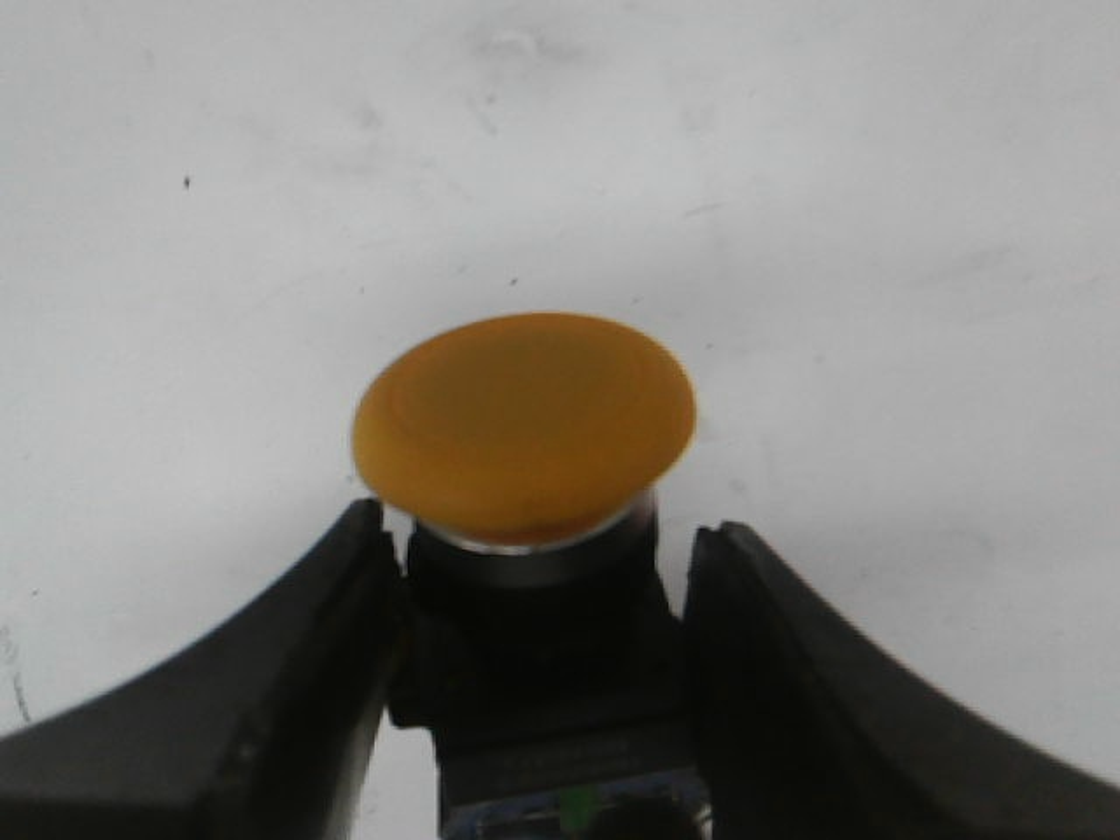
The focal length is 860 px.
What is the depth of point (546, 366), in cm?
11.0
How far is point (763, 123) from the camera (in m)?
0.232
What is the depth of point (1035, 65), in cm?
23.5
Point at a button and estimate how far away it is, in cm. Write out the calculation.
Pixel: (515, 429)
Opposite edges: (354, 429), (692, 429)
Apparent span = 692 - 354 = 338 px
Physical span ≈ 4.2 cm
Distance from the camera = focal length * physical span / apparent span = 860 * 4.2 / 338 = 10.7 cm
